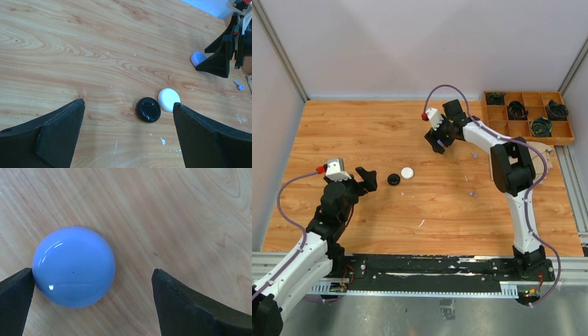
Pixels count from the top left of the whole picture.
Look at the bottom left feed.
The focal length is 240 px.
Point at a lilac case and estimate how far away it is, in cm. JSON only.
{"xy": [74, 266], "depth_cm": 13.5}
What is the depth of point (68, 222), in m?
0.15
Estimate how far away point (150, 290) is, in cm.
16.3
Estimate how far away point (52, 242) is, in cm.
13.4
